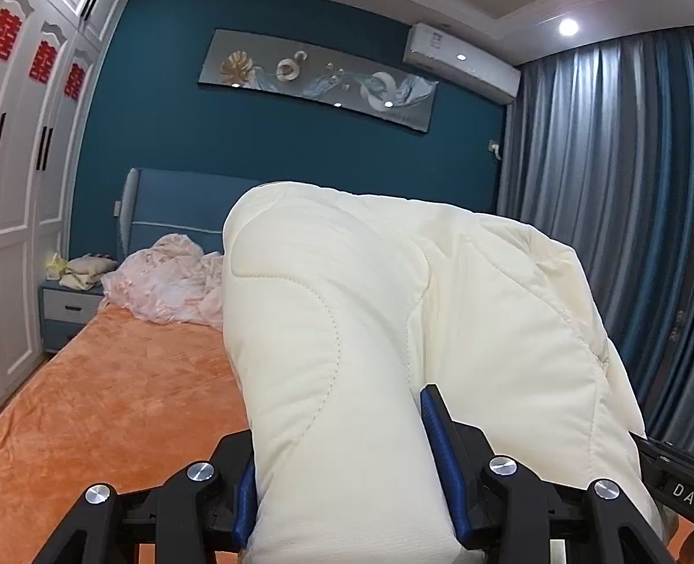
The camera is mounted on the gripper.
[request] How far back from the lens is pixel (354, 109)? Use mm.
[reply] 2014 mm.
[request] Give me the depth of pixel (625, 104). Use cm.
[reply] 130.0 cm.
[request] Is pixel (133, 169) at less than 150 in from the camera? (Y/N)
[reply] Y.
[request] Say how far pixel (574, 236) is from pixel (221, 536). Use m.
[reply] 2.061 m.
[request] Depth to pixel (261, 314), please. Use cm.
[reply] 11.7 cm.
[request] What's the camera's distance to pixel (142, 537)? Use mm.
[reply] 58 mm.
